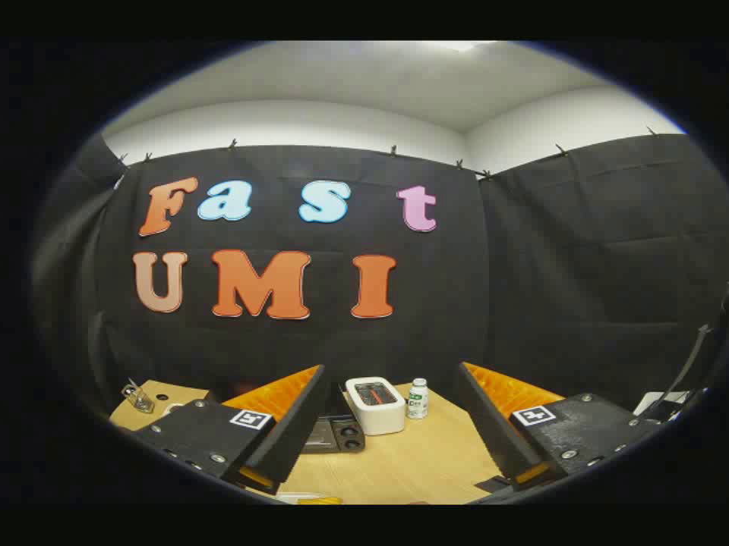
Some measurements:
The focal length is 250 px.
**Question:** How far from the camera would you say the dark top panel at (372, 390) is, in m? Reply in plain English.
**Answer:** The camera sees the dark top panel at (372, 390) at a depth of 0.723 m.

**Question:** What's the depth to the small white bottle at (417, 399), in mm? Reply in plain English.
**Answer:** The camera sees the small white bottle at (417, 399) at a depth of 680 mm.

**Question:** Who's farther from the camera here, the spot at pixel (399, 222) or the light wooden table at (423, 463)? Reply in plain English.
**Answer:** Between the spot at pixel (399, 222) and the light wooden table at (423, 463), the more distant from the lens is the spot at pixel (399, 222).

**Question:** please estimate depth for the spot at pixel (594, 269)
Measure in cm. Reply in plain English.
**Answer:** The range from the camera to the spot at pixel (594, 269) is 68.7 cm.

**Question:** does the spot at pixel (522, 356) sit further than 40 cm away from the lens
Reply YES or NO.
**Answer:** YES

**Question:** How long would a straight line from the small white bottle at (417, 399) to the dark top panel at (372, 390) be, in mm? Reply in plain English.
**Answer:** The vector from the small white bottle at (417, 399) to the dark top panel at (372, 390) has a length of 149 mm.

